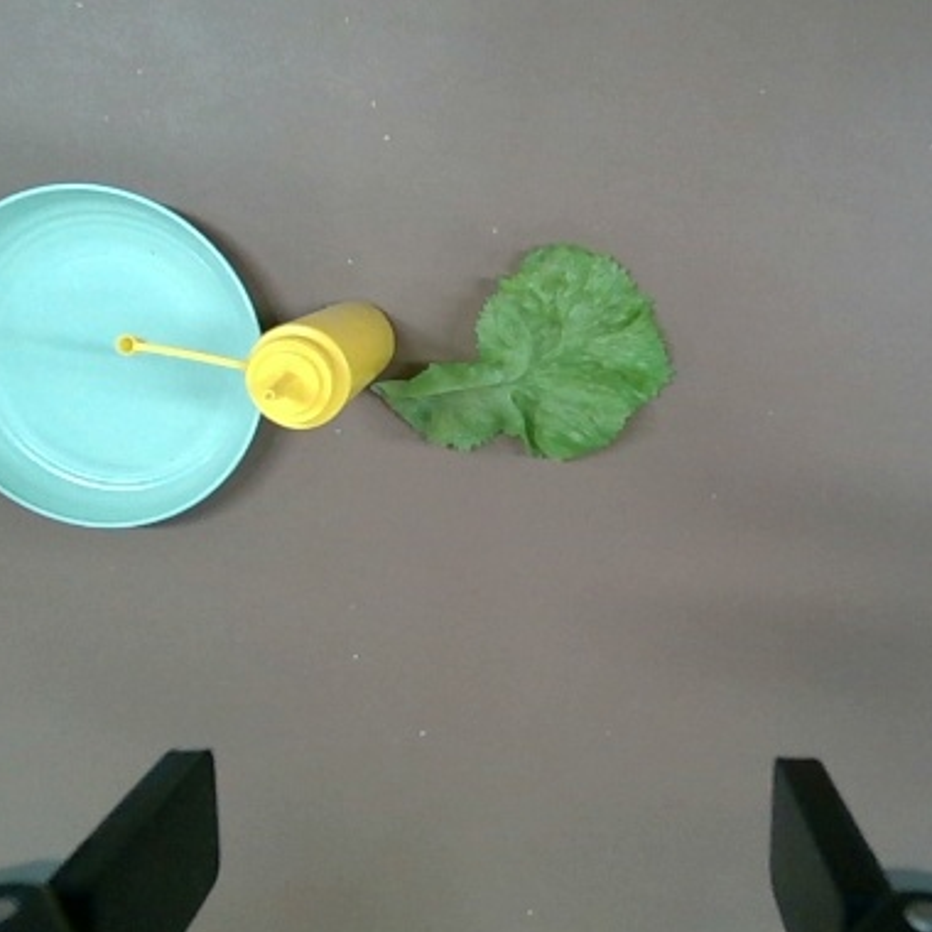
sideways alignment to the green lettuce leaf @ column 572, row 354: 2 centimetres right
tool tip to the green lettuce leaf @ column 572, row 354 along axis: 40 centimetres
EE vertical move in image to aim at the green lettuce leaf @ column 572, row 354: up
